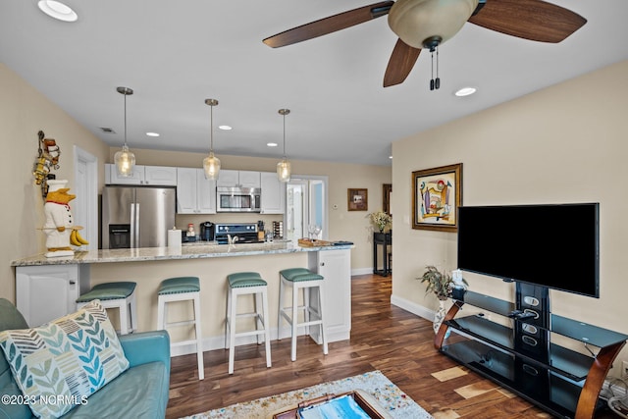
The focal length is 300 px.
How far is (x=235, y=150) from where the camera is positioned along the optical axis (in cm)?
505

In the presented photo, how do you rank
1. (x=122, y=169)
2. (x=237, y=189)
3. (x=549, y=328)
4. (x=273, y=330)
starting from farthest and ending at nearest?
(x=237, y=189), (x=273, y=330), (x=122, y=169), (x=549, y=328)

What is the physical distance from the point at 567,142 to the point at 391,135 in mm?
1988

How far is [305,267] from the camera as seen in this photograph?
131 inches

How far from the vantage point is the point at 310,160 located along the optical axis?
19.8 ft

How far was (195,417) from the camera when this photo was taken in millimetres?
2002

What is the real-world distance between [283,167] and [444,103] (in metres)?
1.71

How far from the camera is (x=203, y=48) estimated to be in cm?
190

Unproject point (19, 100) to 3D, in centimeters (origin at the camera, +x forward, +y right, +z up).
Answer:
(225, -220, 81)

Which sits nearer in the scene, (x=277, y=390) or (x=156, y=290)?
(x=277, y=390)

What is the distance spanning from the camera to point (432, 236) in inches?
147

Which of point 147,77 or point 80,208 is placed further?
point 80,208

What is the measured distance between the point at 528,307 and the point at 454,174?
1557 mm

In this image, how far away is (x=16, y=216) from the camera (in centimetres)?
221

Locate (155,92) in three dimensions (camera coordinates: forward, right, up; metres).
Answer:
(2.59, -1.36, 1.00)

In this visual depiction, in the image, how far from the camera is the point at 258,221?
18.3ft

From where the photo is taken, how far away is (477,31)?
1.74 meters

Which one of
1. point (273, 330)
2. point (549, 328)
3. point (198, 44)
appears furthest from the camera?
point (273, 330)

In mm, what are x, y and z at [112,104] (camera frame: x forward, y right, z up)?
(2855, -1906, 992)

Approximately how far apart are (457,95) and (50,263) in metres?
3.54

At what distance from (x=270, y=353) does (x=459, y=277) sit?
1.93m

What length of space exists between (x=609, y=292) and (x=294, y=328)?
8.03 feet

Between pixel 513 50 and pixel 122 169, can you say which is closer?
pixel 513 50
